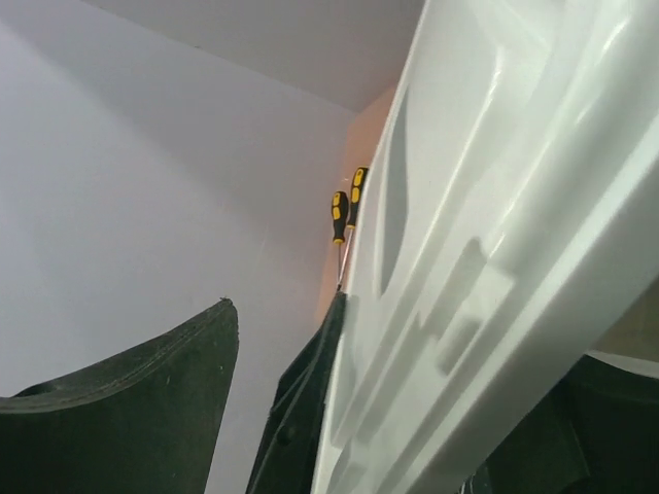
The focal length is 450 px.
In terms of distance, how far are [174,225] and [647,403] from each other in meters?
0.750

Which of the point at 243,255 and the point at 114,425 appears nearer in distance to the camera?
the point at 114,425

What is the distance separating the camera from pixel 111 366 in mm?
93

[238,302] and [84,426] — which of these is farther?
[238,302]

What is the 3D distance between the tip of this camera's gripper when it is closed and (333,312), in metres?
0.097

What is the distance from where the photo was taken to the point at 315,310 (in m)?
0.819

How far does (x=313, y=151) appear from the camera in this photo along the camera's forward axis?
854 millimetres

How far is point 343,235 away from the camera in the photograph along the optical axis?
2.415 ft

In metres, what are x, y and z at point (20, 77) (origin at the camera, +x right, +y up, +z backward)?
(-0.456, 0.250, -0.684)

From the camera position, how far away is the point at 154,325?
2.339ft

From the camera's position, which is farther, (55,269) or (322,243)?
(322,243)

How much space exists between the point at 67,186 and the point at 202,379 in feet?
2.262

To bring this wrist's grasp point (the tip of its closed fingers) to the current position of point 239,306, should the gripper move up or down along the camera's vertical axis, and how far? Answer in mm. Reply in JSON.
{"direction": "down", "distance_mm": 82}

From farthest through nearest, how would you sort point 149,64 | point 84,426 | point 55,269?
point 149,64 > point 55,269 > point 84,426

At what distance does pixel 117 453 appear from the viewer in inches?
2.94

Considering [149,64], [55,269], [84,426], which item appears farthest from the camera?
[149,64]

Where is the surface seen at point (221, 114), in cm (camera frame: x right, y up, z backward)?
(-18.7, 23.1, -79.3)

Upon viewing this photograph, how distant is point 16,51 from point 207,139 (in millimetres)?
290

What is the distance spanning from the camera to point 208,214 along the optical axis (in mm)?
765

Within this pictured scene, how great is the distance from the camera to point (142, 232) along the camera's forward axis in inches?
28.46

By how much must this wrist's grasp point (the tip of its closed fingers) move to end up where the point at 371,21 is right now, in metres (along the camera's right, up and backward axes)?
(0.060, 0.346, -0.495)

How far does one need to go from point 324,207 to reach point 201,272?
10.02 inches

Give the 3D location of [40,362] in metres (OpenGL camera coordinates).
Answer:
(-0.408, -0.164, -0.651)

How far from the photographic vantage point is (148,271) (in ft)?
2.361

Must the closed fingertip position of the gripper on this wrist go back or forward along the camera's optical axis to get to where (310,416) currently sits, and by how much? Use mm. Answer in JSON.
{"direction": "forward", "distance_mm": 74}

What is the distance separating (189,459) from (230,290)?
2.212ft

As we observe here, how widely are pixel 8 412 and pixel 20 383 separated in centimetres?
72.3
